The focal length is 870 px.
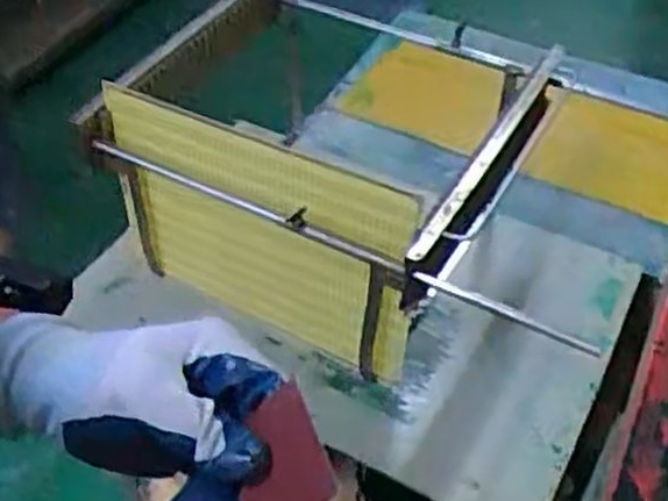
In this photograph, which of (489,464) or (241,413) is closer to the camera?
(241,413)

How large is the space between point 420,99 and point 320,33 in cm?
37.0

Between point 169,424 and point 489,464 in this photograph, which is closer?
point 169,424

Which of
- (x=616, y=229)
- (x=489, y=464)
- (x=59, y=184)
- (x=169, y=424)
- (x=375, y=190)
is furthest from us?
(x=59, y=184)

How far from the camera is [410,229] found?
905 millimetres

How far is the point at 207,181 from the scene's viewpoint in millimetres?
1016

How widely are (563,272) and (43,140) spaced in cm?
88.7

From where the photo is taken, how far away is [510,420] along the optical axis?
1.025m

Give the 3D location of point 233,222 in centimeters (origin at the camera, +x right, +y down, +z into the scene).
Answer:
(-12.3, -3.4, 106.7)

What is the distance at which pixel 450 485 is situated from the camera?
994 millimetres

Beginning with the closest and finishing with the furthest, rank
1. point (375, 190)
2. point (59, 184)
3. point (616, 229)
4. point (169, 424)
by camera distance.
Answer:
point (169, 424)
point (375, 190)
point (616, 229)
point (59, 184)

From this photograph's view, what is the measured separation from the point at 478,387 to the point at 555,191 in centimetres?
43.0

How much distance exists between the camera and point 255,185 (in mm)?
981

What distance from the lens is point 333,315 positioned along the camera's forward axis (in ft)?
3.500

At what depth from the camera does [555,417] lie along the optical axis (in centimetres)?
100.9

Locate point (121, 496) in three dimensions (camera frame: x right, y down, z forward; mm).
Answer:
(-381, 442, 1569)

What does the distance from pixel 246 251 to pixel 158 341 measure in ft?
2.188

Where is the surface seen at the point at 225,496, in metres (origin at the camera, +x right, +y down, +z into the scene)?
(-0.049, 0.110, 0.392)

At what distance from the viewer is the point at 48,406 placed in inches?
16.43

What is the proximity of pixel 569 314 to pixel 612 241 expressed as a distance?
0.528 ft

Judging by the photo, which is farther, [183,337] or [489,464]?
[489,464]

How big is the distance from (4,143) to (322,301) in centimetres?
70.2

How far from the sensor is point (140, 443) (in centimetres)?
40.8
